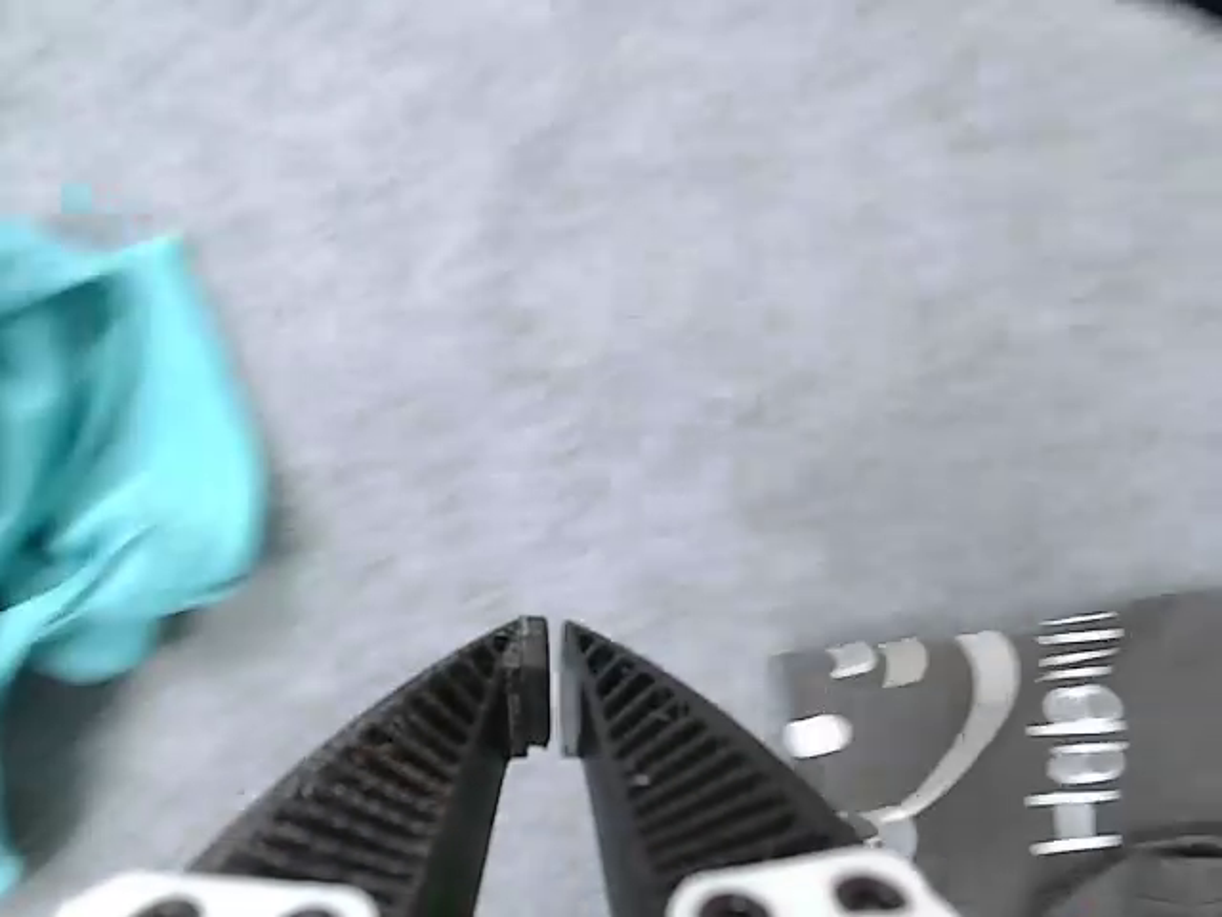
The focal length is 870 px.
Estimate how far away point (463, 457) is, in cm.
24.1
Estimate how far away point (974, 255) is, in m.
0.250
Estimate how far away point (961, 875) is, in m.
0.253
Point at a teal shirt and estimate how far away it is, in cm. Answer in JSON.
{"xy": [105, 459], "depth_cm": 22.2}
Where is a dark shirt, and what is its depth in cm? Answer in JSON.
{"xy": [1033, 763], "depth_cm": 25.5}
